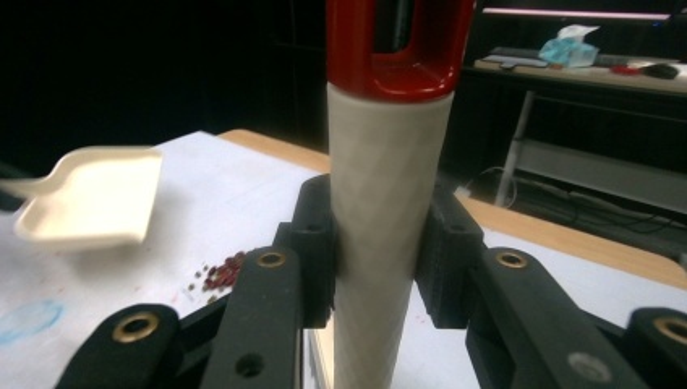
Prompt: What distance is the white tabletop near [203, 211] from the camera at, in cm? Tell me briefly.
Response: Maybe 46.6 centimeters.

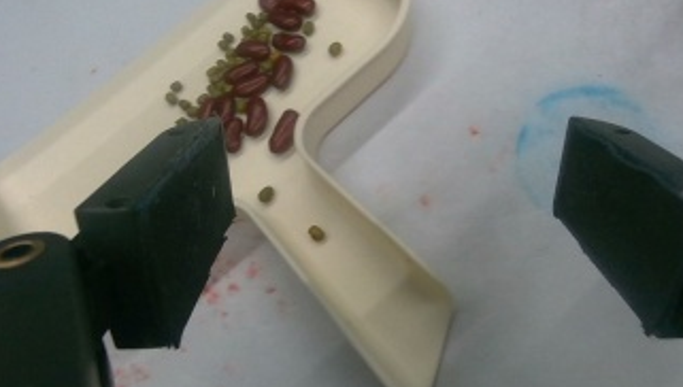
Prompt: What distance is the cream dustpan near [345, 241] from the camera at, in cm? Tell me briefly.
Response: Maybe 14.8 centimeters.

